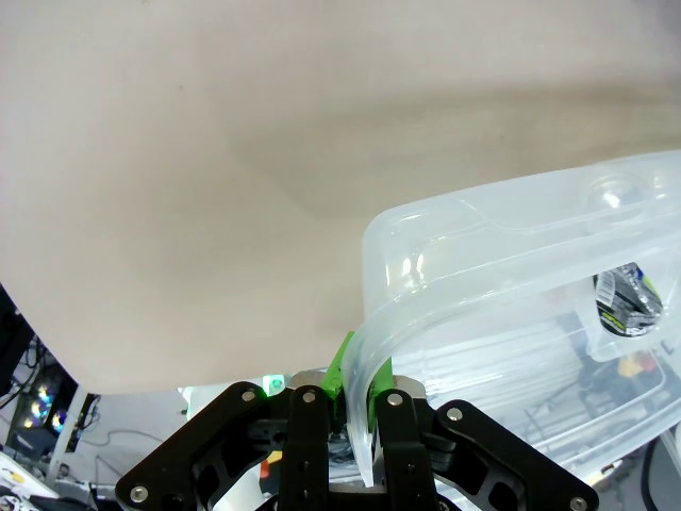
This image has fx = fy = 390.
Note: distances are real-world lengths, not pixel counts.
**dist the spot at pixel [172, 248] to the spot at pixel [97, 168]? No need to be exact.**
Straight line: 10 centimetres.

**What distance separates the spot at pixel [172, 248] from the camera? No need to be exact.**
I'd say 34 centimetres.

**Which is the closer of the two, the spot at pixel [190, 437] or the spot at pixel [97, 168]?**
The spot at pixel [190, 437], it seems.

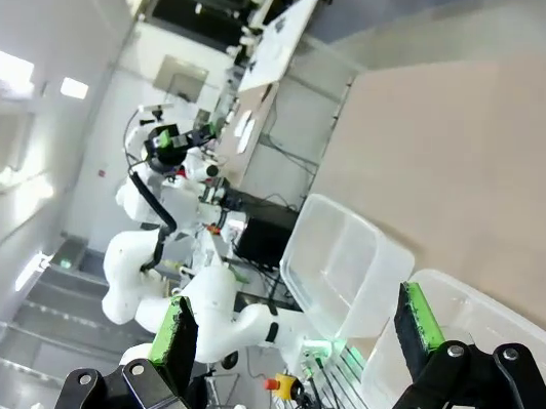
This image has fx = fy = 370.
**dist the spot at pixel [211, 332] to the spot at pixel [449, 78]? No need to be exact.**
Straight line: 77 centimetres.

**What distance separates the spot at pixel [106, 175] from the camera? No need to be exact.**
I'd say 496 centimetres.

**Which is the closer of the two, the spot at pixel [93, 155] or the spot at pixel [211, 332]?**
The spot at pixel [211, 332], it seems.

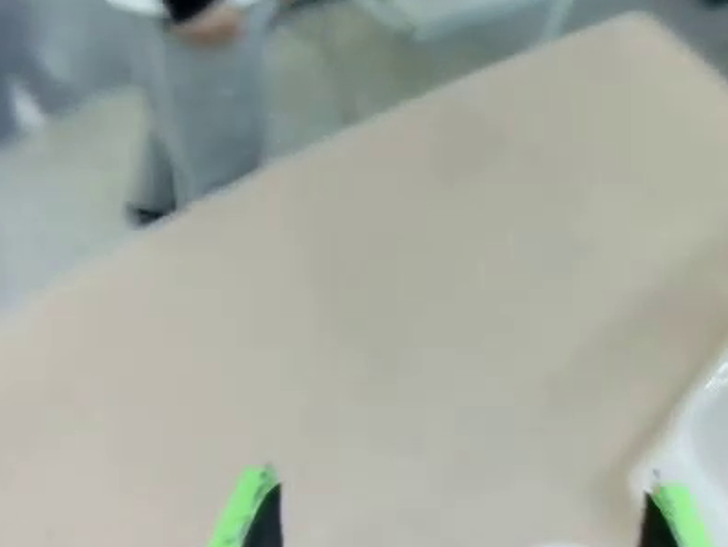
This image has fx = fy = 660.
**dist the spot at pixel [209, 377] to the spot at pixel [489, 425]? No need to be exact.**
Straight line: 21 centimetres.

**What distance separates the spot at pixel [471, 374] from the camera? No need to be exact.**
I'd say 49 centimetres.

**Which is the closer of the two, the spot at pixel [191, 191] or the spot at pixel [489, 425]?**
The spot at pixel [489, 425], it seems.

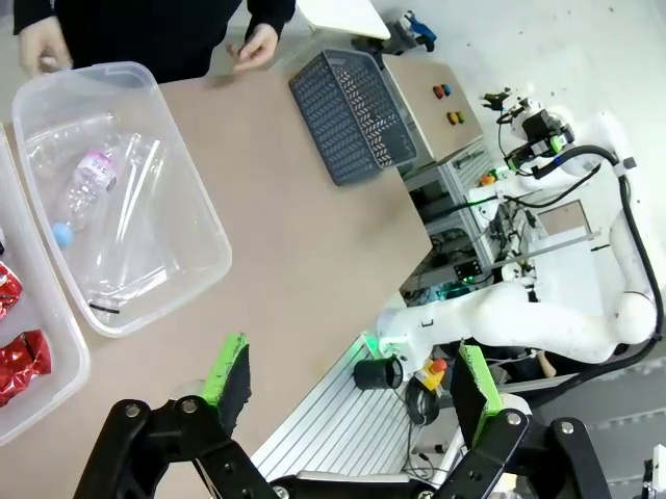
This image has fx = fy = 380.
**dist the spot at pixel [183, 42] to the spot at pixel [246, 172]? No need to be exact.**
Straight line: 28 centimetres.

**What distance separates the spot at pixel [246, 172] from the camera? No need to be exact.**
I'd say 67 centimetres.

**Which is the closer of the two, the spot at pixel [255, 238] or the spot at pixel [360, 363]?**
The spot at pixel [255, 238], it seems.

